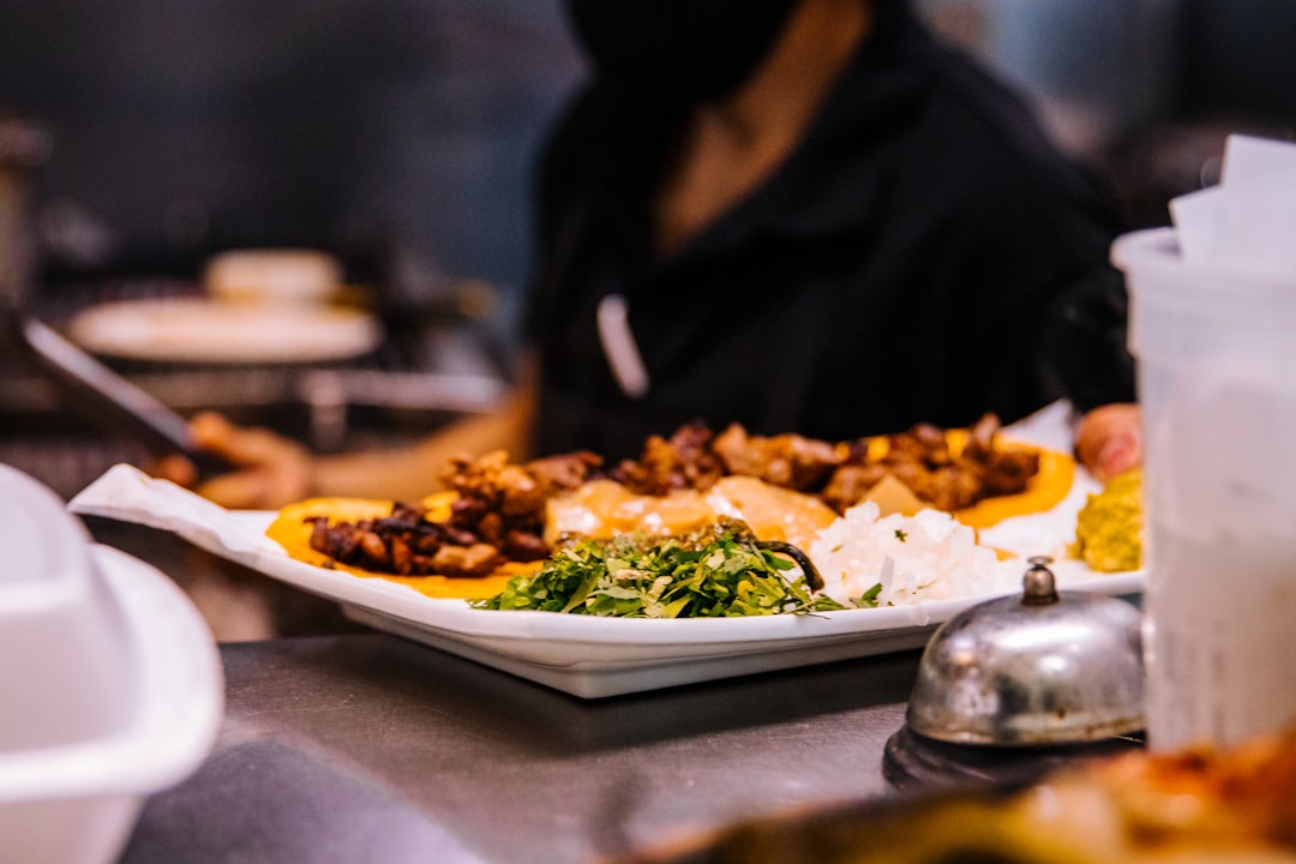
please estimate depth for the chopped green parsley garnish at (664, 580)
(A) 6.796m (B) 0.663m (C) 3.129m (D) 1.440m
(B) 0.663m
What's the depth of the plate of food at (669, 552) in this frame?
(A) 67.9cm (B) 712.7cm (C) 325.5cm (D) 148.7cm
(A) 67.9cm
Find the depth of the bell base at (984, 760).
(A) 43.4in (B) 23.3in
(B) 23.3in
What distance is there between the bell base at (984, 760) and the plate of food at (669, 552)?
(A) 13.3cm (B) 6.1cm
(A) 13.3cm
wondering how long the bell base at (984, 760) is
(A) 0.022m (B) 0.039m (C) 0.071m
(C) 0.071m
